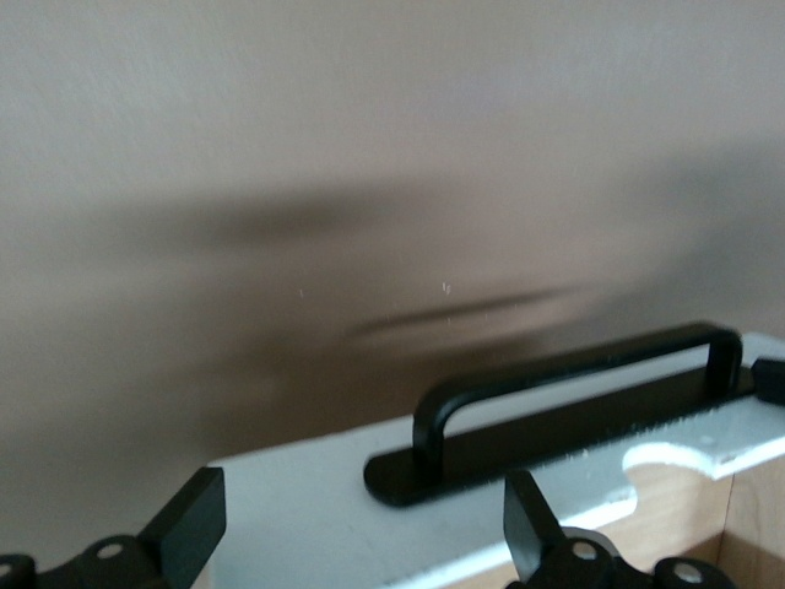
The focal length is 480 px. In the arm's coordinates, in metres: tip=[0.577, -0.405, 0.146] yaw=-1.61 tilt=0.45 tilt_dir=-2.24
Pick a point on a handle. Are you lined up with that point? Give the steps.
Handle: pixel (456, 393)
Spot straight below the gripper: (289, 321)
Offset right in the image ≈ 0.044 m
Offset up in the image ≈ 0.014 m, ignoring height (the point only appears below the landing spot because of the viewpoint)
Image right, in the arm's axes = (cos(yaw), sin(yaw)) = (cos(-1.61), sin(-1.61)) = (-0.039, -0.999)
Image up, in the arm's axes = (-sin(yaw), cos(yaw)) = (0.999, -0.039)
Move = offset right × image right + offset up × image up = 0.044 × (-0.039, -0.999) + 0.014 × (0.999, -0.039) = (0.012, -0.045) m
Goal = tip + move = (0.577, -0.405) + (0.012, -0.045) = (0.589, -0.450) m
Distance to move = √(0.012² + (-0.045)²) = 0.047 m
Lined up (within 0.02 m)? 0.047 ≥ 0.02, so no
